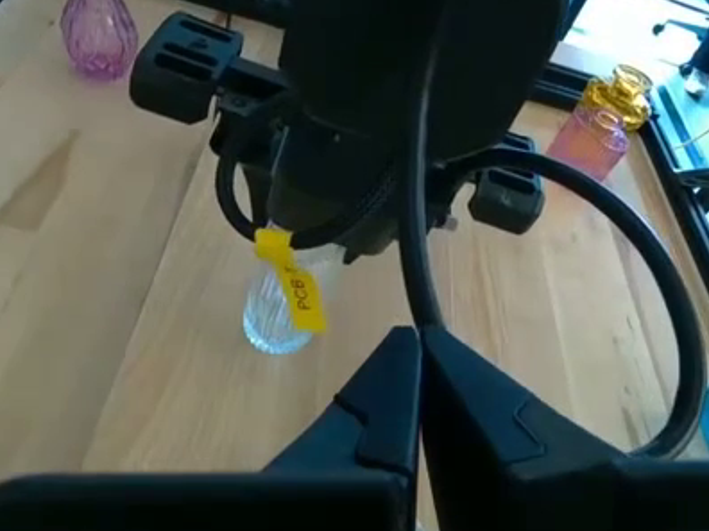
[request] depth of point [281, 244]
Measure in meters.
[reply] 0.216 m
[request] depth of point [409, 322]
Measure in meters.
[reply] 0.390 m
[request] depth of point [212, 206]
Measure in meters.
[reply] 0.401 m
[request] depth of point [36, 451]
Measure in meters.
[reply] 0.320 m
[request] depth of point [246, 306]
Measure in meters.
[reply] 0.345 m
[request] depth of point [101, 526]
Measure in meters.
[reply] 0.037 m
